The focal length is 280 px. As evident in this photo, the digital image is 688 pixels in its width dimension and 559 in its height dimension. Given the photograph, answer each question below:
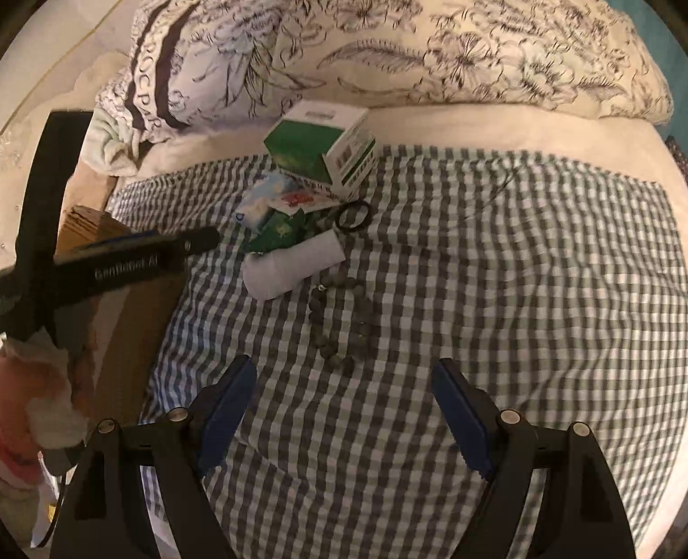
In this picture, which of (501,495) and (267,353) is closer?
(501,495)

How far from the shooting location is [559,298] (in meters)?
0.20

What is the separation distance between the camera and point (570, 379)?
0.17m

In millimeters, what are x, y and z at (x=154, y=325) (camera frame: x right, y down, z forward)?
(-217, 51, 256)

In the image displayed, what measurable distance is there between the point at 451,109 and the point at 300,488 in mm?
460

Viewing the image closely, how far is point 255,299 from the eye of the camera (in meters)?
0.26

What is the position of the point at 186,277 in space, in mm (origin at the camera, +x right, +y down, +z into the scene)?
(-186, -4, 287)

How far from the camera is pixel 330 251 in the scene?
0.821 ft

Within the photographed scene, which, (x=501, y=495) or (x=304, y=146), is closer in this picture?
(x=501, y=495)

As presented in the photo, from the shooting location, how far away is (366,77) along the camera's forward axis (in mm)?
284

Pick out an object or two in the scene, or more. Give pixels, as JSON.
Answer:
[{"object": "bead string", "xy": [340, 325]}]

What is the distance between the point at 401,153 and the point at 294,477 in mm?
348

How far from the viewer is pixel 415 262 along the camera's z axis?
0.25 metres

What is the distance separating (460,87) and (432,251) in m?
0.23

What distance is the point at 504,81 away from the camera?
0.802ft

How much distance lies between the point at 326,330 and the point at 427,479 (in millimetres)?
159

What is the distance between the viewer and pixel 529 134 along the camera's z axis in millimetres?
255
